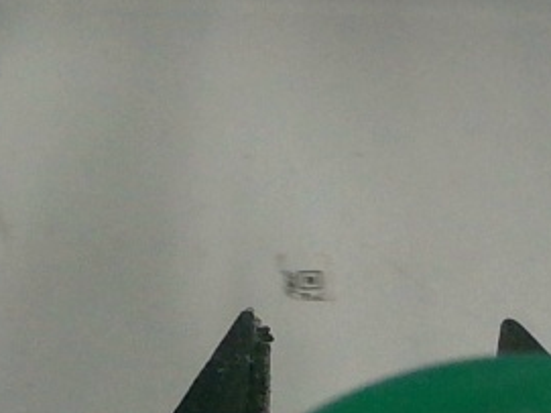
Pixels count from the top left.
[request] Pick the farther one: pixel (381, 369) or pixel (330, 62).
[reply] Between pixel (381, 369) and pixel (330, 62), the one lying at greater depth is pixel (330, 62).
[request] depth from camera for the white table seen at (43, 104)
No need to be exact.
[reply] Relative to the camera, the white table seen at (43, 104) sits at a depth of 13 inches.
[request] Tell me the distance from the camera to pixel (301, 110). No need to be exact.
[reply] In this image, the depth of pixel (301, 110) is roughly 14 inches.
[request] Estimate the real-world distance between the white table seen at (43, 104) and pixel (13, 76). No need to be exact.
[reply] Going straight from the white table seen at (43, 104) to pixel (13, 76) covers 1 inch.
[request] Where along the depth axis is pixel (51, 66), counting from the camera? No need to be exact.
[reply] The depth at pixel (51, 66) is 14 inches.
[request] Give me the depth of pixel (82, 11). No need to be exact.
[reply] From where the picture was taken, pixel (82, 11) is about 15 inches away.
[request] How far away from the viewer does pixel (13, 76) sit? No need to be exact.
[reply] The distance from the camera to pixel (13, 76) is 14 inches.
